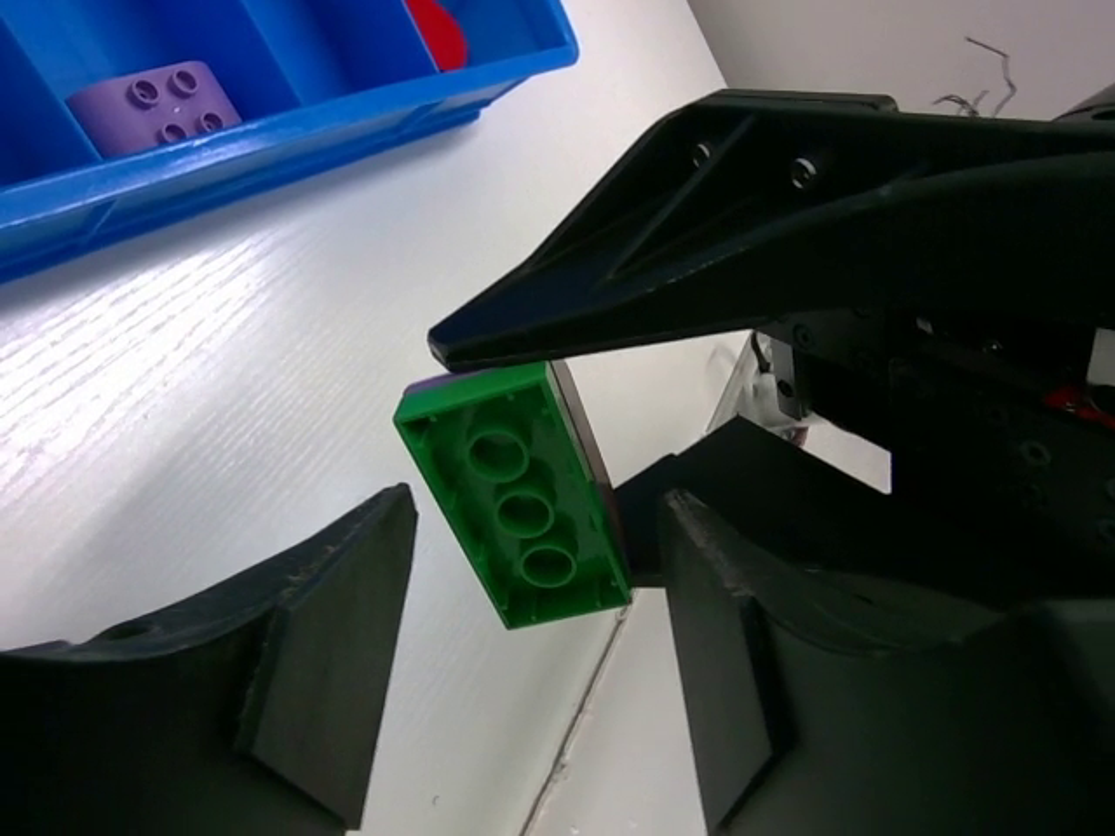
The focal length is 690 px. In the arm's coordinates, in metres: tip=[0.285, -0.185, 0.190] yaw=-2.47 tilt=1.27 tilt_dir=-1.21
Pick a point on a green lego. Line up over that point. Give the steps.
Green lego: pixel (500, 444)
Spot straight below the gripper: (533, 503)
Error right in the image ≈ -0.011 m
Error up in the image ≈ 0.012 m
Image right, in the arm's axes = (cos(yaw), sin(yaw)) = (cos(-2.47), sin(-2.47)) = (-0.783, -0.622)
Image up, in the arm's axes = (-sin(yaw), cos(yaw)) = (0.622, -0.783)
Move = error right × image right + error up × image up = -0.011 × (-0.783, -0.622) + 0.012 × (0.622, -0.783) = (0.016, -0.003) m
Target = tip + move = (0.285, -0.185) + (0.016, -0.003) = (0.301, -0.188) m
Distance to move = √(0.016² + (-0.003)²) = 0.016 m
Lined up already (within 0.02 m)? 0.016 < 0.02, so yes
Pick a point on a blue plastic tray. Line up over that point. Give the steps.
Blue plastic tray: pixel (335, 82)
Spot straight below the gripper: (533, 503)
Error right in the image ≈ 0.021 m, after correcting for the viewing angle (in raw pixels, the point is left of the landing spot)
Error up in the image ≈ 0.237 m
Image right, in the arm's axes = (cos(yaw), sin(yaw)) = (cos(-2.47), sin(-2.47)) = (-0.783, -0.622)
Image up, in the arm's axes = (-sin(yaw), cos(yaw)) = (0.622, -0.783)
Move = error right × image right + error up × image up = 0.021 × (-0.783, -0.622) + 0.237 × (0.622, -0.783) = (0.131, -0.199) m
Target = tip + move = (0.285, -0.185) + (0.131, -0.199) = (0.416, -0.384) m
Distance to move = √(0.131² + (-0.199)²) = 0.238 m
Lined up already (within 0.02 m)? 0.238 ≥ 0.02, so no
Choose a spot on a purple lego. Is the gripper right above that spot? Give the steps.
Purple lego: pixel (129, 114)
Spot straight below the gripper: (533, 503)
Error right in the image ≈ -0.067 m
Error up in the image ≈ 0.147 m
Image right, in the arm's axes = (cos(yaw), sin(yaw)) = (cos(-2.47), sin(-2.47)) = (-0.783, -0.622)
Image up, in the arm's axes = (-sin(yaw), cos(yaw)) = (0.622, -0.783)
Move = error right × image right + error up × image up = -0.067 × (-0.783, -0.622) + 0.147 × (0.622, -0.783) = (0.144, -0.073) m
Target = tip + move = (0.285, -0.185) + (0.144, -0.073) = (0.429, -0.258) m
Distance to move = √(0.144² + (-0.073)²) = 0.161 m
Lined up (within 0.02 m)? 0.161 ≥ 0.02, so no
